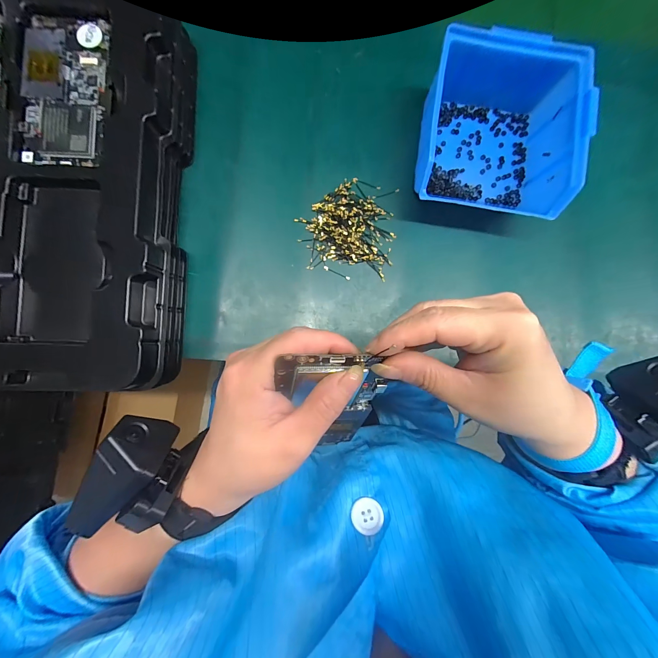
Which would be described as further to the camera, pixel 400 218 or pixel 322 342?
pixel 400 218

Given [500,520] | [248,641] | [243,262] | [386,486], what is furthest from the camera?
[243,262]

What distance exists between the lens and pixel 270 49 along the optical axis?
290mm

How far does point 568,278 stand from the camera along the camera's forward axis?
0.962ft

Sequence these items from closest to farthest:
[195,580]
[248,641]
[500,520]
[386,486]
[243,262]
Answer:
[248,641] < [195,580] < [500,520] < [386,486] < [243,262]

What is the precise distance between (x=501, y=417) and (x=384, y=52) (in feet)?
1.176

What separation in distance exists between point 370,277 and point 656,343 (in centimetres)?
28.8

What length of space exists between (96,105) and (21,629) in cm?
36.9

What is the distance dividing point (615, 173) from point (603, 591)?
1.245 feet

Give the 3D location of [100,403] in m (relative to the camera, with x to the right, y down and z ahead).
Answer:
(-0.558, 0.183, 0.712)

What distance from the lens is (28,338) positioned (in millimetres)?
241

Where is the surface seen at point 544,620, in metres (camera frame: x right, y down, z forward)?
(0.098, 0.132, 0.132)

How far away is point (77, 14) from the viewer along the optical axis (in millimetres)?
242

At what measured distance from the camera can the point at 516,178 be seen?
0.952 feet

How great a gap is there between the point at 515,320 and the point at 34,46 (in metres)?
0.410

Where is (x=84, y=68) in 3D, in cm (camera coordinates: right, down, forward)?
(-20.3, -21.6, 24.2)

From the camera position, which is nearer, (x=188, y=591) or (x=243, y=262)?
(x=188, y=591)

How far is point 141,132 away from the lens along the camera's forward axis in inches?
9.22

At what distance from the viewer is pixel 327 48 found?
289mm

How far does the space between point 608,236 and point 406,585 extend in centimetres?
36.7

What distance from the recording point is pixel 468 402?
147mm

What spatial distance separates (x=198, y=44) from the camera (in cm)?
29.0
